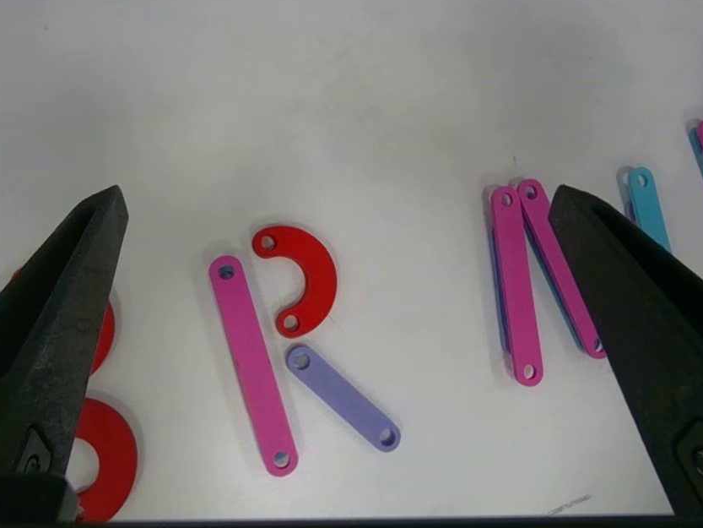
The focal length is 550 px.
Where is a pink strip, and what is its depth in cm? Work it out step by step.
Location: (243, 333)
Endpoints: (221, 257), (284, 474)
Span in pixels = √((284 - 221)² + (474 - 257)²) = 226 px
Actual span ≈ 13.1 cm
Distance from the camera = focal length · actual span / span in pixels = 550 · 13.1 / 226 = 31.9 cm
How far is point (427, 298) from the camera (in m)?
0.352
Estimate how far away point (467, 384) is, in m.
0.350
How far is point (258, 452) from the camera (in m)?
0.319
